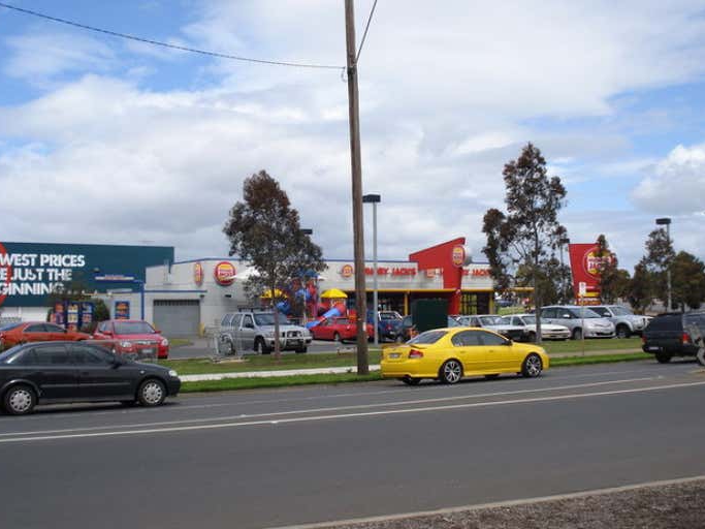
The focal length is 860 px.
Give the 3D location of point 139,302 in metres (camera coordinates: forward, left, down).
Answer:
(55.82, 13.84, 2.45)

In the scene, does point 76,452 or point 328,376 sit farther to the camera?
point 328,376

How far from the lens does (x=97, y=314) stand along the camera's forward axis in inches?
2284

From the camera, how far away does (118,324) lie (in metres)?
32.7

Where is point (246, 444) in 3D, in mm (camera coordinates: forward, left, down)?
(11829, 1467, 2486)

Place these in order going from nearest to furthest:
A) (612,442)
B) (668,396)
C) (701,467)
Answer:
(701,467)
(612,442)
(668,396)

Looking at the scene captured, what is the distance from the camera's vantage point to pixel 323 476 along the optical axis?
953cm

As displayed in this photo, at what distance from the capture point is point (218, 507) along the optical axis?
26.5ft

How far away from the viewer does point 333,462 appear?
34.2 ft

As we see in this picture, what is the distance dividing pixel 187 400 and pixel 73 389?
2951mm

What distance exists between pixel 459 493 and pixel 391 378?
14.8 meters

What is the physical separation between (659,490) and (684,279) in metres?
49.0

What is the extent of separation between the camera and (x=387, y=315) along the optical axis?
51.5 meters

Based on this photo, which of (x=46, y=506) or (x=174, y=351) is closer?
(x=46, y=506)

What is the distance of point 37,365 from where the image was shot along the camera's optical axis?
17.6 m

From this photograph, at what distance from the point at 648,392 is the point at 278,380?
9.94 meters

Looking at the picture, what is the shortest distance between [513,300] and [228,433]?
30.2 metres

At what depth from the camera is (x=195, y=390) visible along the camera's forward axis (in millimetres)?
21612

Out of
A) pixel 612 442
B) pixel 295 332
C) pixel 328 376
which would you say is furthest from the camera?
pixel 295 332

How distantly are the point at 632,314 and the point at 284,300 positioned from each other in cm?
2011

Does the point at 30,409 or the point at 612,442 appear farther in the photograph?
the point at 30,409

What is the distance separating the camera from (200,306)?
58.3 m

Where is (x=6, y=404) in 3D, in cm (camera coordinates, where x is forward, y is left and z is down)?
(1716, 692, 280)
